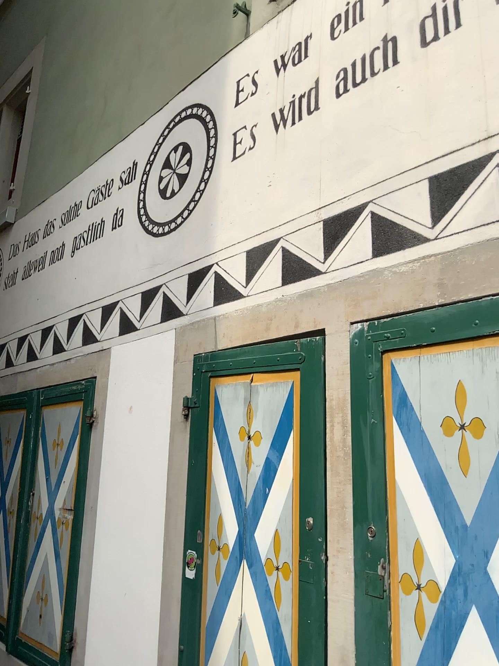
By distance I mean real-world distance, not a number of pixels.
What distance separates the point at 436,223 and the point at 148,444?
1622 mm

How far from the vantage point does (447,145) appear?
63.7 inches

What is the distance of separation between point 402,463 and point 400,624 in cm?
42

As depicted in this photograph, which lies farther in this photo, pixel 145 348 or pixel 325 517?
pixel 145 348

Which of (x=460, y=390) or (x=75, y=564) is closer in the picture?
(x=460, y=390)

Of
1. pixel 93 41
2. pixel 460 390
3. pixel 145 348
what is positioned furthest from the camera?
pixel 93 41

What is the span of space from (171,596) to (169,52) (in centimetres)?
283

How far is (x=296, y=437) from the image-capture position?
1888mm

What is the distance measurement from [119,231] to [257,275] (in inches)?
51.0

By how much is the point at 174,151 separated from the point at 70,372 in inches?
58.0

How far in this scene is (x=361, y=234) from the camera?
1.82 metres

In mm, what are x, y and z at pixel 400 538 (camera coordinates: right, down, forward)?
(419, 586, 1530)

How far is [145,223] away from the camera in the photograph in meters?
2.97

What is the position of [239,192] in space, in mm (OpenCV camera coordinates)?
(-40, -572, 2381)

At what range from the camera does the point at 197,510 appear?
7.52 feet

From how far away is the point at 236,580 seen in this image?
2008mm

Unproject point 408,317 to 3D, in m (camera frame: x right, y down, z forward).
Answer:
(0.47, -0.02, 1.64)

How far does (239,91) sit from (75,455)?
2.10 m

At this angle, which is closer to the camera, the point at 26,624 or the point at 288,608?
the point at 288,608

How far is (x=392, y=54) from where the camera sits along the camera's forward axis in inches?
72.6

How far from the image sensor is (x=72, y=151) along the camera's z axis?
13.7ft

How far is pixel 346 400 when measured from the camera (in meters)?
1.76

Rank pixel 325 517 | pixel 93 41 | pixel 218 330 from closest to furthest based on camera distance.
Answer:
1. pixel 325 517
2. pixel 218 330
3. pixel 93 41
